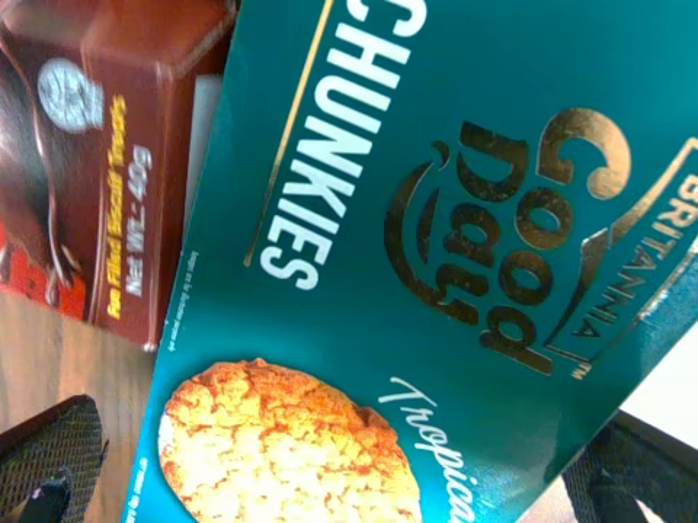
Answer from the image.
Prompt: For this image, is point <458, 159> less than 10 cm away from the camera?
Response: yes

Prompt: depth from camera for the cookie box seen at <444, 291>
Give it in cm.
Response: 7.1 cm

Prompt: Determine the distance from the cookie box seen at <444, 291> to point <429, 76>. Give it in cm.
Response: 3.0 cm

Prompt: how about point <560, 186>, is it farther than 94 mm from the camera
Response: no

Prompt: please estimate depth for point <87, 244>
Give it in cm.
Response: 8.5 cm

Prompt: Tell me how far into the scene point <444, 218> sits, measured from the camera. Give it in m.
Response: 0.067 m

